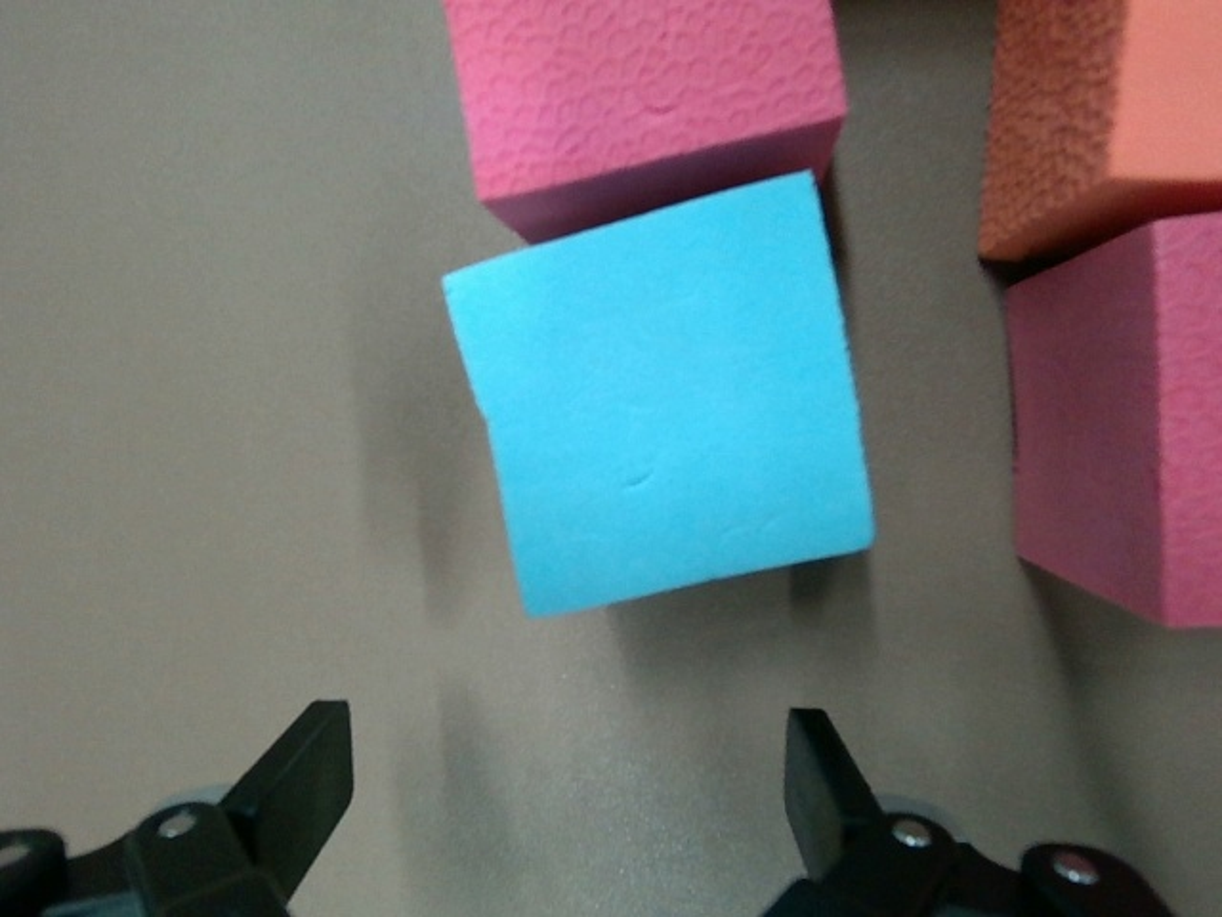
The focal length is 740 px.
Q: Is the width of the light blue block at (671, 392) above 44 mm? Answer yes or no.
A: yes
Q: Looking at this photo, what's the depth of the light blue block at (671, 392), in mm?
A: Roughly 118 mm.
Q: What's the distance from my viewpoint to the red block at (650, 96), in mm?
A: The depth is 115 mm.
